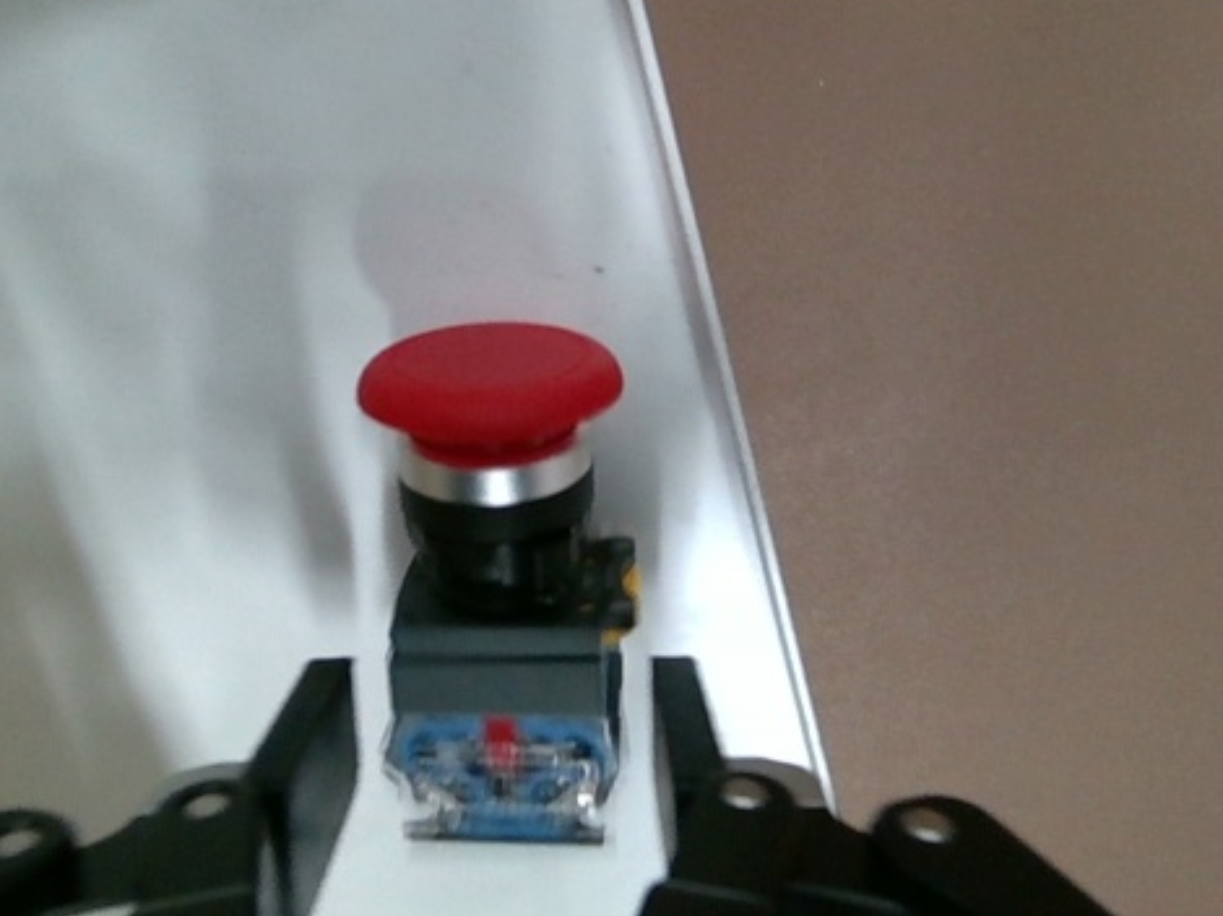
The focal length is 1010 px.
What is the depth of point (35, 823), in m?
0.11
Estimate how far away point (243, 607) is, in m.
0.18
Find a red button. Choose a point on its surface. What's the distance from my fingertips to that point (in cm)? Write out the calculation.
Where the fingertips would meet: at (499, 706), depth ≈ 16.4 cm
Red button: at (487, 394), depth ≈ 13.9 cm
Forward = object depth − fingertip depth = 13.9 − 16.4 = -2.5 cm
Right of the fingertips ≈ 0.0 cm
Down from the fingertips ≈ -5.2 cm
Straight-line distance = √(forward² + right² + down²) = √((-2.5)² + 0.0² + (-5.2)²) = 5.8 cm
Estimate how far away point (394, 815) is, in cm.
19.0
